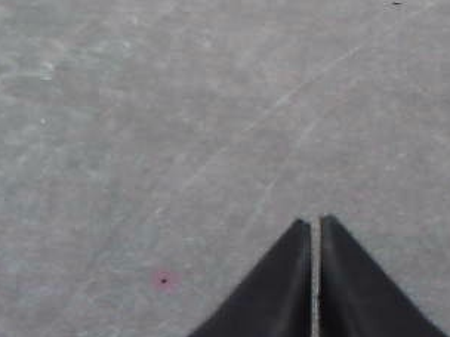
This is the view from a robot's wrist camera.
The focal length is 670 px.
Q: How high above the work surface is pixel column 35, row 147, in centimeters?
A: 0.0 cm
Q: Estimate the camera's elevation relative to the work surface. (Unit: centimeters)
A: 20.6 cm
